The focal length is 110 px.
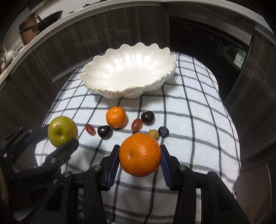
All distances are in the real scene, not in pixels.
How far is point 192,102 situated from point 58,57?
0.83 metres

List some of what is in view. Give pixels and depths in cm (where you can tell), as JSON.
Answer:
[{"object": "blueberry", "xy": [163, 131], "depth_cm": 19.4}, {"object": "small tan fruit", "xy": [153, 134]}, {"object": "smaller mandarin", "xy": [116, 117], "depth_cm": 20.4}, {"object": "larger mandarin", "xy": [140, 154], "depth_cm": 9.1}]

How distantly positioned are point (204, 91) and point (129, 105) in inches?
8.22

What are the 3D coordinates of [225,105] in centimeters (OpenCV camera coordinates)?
(46.0, -7.3, 43.1)

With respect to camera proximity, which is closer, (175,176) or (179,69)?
(175,176)

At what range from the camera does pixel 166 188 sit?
0.481 ft

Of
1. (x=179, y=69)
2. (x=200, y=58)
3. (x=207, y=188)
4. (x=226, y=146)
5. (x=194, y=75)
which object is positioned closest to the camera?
(x=207, y=188)

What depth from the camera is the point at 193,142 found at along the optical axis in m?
0.18

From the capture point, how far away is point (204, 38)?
352 mm

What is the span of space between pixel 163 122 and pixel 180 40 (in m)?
0.67

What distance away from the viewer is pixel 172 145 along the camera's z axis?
0.622 ft

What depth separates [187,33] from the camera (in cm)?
43.7

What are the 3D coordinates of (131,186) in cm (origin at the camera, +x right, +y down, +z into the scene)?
(-1.5, 11.6, 15.5)

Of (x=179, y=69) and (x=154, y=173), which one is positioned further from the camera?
(x=179, y=69)

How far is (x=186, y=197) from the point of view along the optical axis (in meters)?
0.04

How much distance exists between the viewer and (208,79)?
0.909ft

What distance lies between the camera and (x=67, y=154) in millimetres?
97

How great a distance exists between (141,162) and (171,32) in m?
0.85
